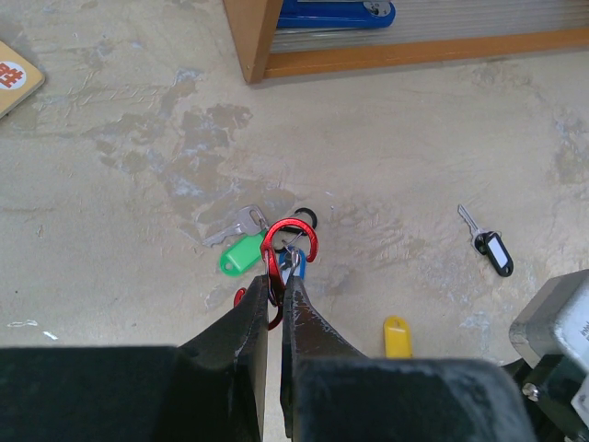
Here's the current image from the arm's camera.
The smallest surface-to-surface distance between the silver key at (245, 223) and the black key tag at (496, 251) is 8.1 inches.
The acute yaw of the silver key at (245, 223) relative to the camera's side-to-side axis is 29°.
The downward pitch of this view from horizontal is 72°.
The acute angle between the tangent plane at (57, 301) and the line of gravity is 90°.
